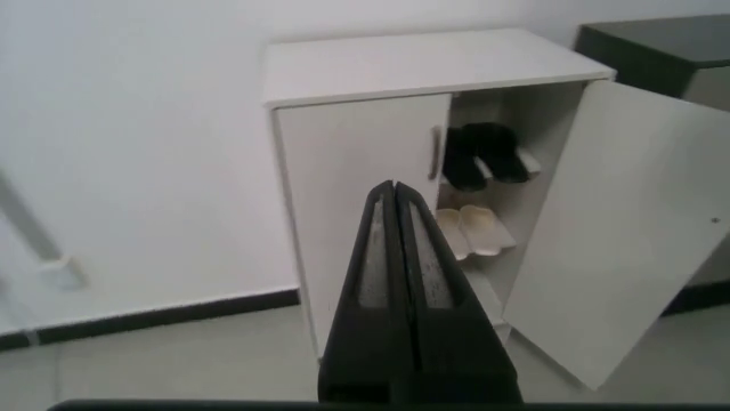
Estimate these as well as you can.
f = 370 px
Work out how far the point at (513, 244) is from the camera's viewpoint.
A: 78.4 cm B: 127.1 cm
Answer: A
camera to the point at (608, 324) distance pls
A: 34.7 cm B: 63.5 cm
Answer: B
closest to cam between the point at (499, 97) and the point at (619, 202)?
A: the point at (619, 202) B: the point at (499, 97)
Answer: A
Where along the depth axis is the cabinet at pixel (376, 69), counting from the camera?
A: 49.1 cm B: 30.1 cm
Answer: A
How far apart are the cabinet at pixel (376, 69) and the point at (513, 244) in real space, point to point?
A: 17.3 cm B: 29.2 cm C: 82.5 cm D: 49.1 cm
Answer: D
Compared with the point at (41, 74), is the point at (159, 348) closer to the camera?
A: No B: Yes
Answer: A
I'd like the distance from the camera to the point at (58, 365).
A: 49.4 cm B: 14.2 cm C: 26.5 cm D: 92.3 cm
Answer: D
